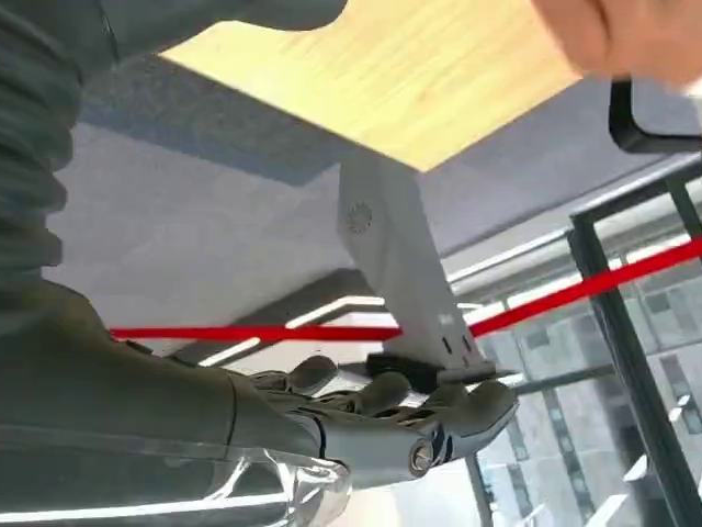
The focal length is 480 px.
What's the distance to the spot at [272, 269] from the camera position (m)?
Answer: 3.01 m.
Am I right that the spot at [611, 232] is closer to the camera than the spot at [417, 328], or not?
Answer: Nope.
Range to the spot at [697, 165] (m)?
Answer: 2.68 m.
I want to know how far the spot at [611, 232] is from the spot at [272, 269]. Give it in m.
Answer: 2.31 m.
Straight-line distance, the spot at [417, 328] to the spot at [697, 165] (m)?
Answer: 2.54 m.
